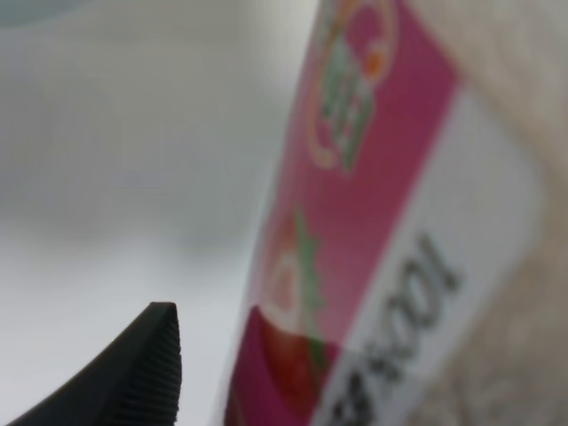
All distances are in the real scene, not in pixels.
The distance of the point at x=19, y=15 from the point at x=259, y=185 is about 0.12 m.
The distance between the lens and the point at x=190, y=309 is 0.22 m.
Taking depth into account, the point at x=216, y=14 and the point at x=53, y=303 are 0.13 m apart.
The camera sees the point at x=19, y=15 at a depth of 0.17 m.
Straight-line distance, the point at x=190, y=309 to the point at x=208, y=306: 0.01 m.
The camera's distance to the point at x=53, y=303 comes out to 0.18 m.
The distance from the camera to the point at x=216, y=14 is 0.23 m.
The z-distance from the camera to the point at x=259, y=185 is 0.25 m.
